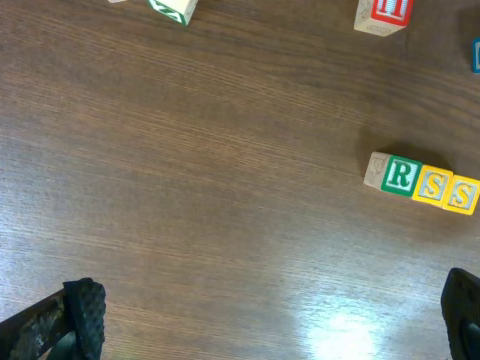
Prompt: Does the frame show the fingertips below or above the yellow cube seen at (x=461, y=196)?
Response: below

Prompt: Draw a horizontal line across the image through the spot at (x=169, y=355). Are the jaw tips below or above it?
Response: above

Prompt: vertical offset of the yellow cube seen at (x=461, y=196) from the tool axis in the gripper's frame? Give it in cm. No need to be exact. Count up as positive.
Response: -6

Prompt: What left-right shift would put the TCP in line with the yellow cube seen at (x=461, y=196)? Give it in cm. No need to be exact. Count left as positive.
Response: -17

